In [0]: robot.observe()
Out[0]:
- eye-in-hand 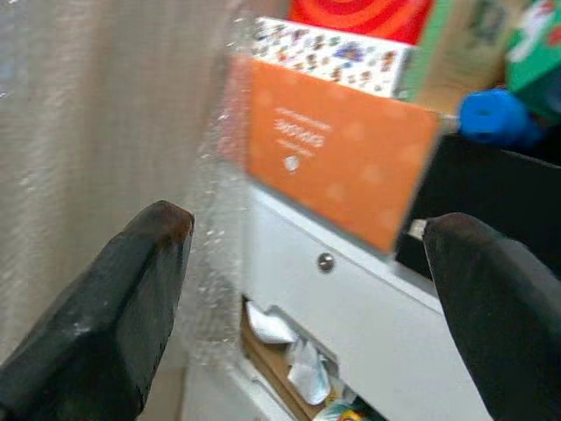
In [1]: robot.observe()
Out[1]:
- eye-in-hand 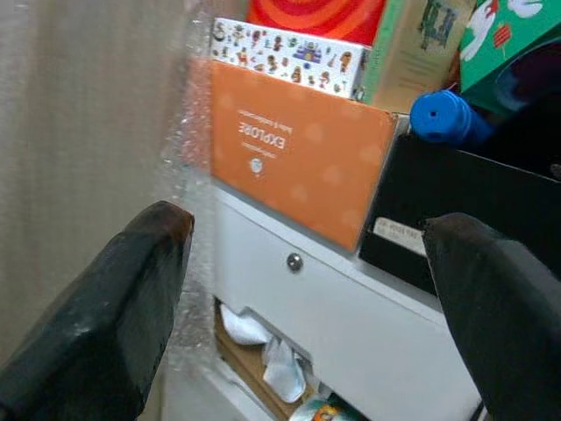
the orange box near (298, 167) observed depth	14.8 inches
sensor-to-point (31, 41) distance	11.5 inches
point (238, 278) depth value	18.7 inches
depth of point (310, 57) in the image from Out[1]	14.7 inches
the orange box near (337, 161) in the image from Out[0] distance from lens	14.2 inches
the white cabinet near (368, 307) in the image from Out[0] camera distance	14.8 inches
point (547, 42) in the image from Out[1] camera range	11.3 inches
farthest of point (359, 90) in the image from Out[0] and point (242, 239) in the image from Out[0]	point (242, 239) in the image from Out[0]
